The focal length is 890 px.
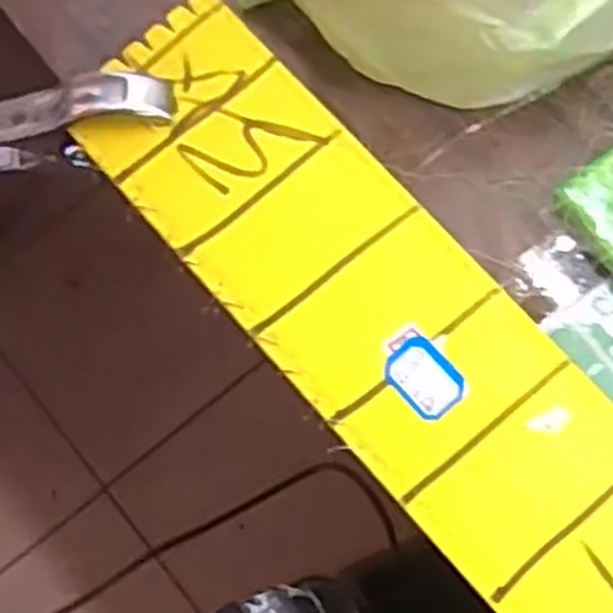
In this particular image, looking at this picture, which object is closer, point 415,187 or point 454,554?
point 454,554

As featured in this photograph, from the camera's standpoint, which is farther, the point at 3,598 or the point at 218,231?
the point at 3,598

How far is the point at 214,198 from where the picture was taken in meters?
0.36

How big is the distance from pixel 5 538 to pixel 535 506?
2.895 feet

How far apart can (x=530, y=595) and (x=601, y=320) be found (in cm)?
10.6

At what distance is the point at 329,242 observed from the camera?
34.3 centimetres

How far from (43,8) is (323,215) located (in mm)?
160

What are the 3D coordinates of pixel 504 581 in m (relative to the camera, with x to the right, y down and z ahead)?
(0.068, 0.095, 0.294)

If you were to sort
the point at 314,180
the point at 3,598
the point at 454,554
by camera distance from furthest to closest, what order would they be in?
the point at 3,598
the point at 314,180
the point at 454,554

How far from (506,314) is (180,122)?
14.8 cm

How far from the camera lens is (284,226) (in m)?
0.35

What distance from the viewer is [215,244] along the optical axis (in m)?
0.35

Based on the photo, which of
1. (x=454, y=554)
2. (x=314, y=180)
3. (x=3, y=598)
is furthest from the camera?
(x=3, y=598)

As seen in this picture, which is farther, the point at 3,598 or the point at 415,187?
the point at 3,598

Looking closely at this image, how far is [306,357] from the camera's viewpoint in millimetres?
331

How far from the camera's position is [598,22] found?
1.068 feet

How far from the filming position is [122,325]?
1072 mm

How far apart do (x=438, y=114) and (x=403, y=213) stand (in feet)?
0.17

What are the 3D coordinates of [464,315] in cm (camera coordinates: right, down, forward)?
(5.8, 0.4, 32.6)

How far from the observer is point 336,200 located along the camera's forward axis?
0.35 meters

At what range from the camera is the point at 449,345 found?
32.3 cm

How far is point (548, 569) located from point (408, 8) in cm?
20.0

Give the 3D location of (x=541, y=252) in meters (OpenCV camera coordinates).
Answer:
(0.090, -0.020, 0.340)
